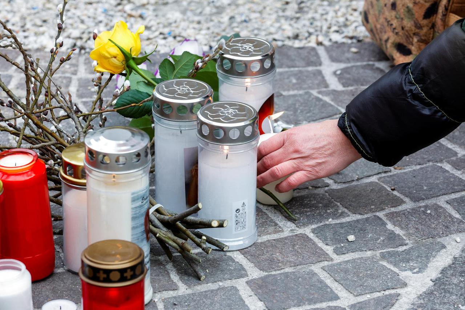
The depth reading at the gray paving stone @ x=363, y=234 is 1158 millimeters.
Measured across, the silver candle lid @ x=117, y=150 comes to 68 millimeters.
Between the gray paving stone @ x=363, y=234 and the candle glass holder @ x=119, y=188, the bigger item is the candle glass holder.
